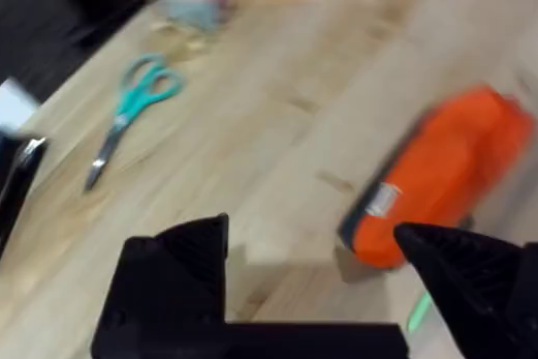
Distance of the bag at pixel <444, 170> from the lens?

Its depth is about 37.3 centimeters.

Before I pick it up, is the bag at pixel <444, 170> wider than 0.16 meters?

no

